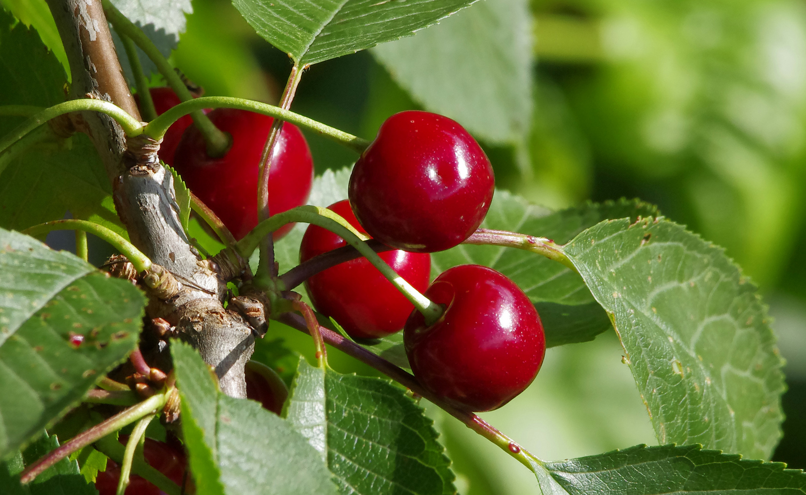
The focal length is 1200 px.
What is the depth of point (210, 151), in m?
0.190
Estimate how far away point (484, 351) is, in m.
0.164
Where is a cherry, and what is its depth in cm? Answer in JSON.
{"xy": [476, 340], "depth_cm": 16.4}
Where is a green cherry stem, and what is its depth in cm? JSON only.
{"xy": [254, 107], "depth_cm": 15.5}
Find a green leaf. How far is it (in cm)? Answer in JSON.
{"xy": [687, 333], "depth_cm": 19.7}
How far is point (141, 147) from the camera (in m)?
0.160
